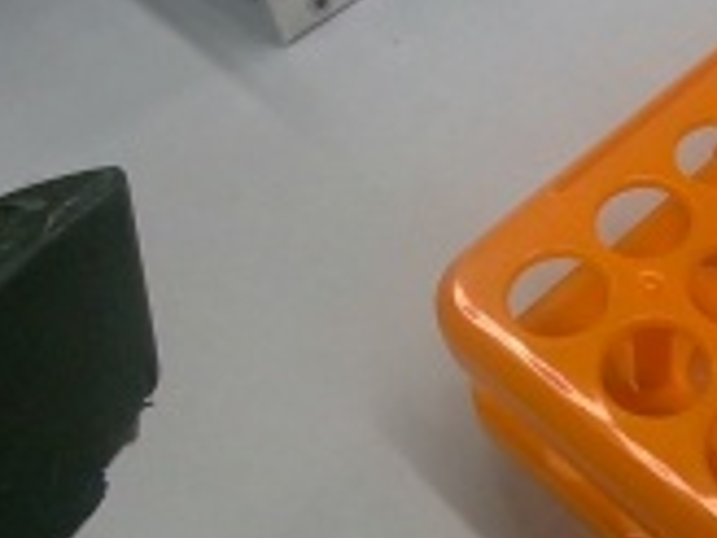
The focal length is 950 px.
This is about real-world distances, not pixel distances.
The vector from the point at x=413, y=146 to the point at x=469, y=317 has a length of 10.8 centimeters.
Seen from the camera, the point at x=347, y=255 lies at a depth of 24.7 centimeters.
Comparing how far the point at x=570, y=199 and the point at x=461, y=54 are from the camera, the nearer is the point at x=570, y=199.
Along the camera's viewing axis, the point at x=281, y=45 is 30.7 centimeters out.
